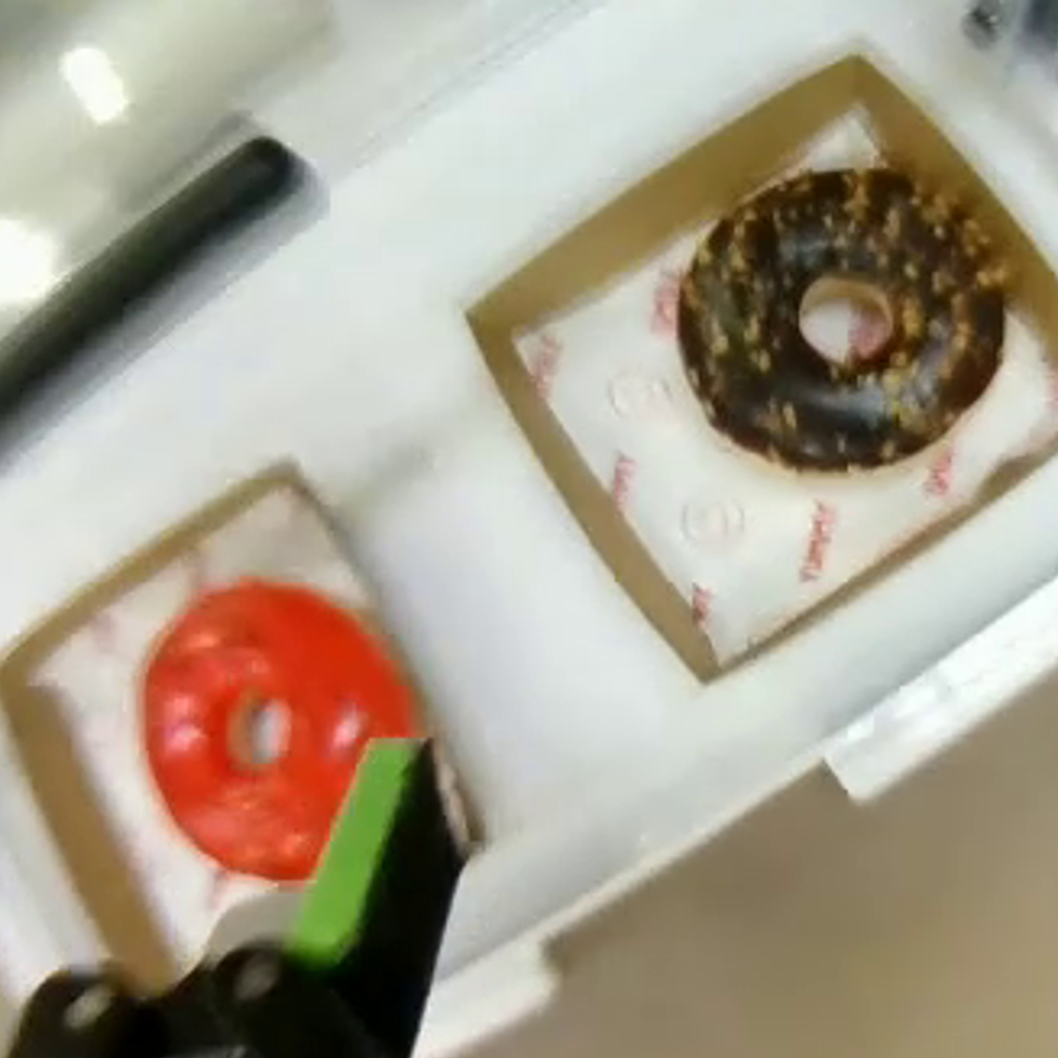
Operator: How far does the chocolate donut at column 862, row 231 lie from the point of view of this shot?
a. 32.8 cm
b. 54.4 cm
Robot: a. 32.8 cm
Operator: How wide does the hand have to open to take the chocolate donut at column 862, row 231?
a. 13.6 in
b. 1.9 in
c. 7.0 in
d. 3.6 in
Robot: d. 3.6 in
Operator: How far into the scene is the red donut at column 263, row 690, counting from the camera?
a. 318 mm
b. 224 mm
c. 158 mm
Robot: a. 318 mm
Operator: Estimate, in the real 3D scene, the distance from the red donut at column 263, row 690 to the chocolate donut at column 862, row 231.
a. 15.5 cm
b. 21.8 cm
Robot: b. 21.8 cm
